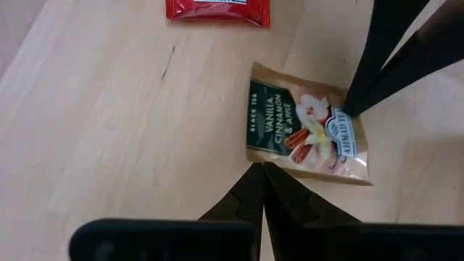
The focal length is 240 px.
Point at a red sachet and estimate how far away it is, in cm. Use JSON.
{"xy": [250, 11], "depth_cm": 14.8}
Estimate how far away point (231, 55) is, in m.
0.146
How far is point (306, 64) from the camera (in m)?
0.154
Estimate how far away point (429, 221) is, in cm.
15.5
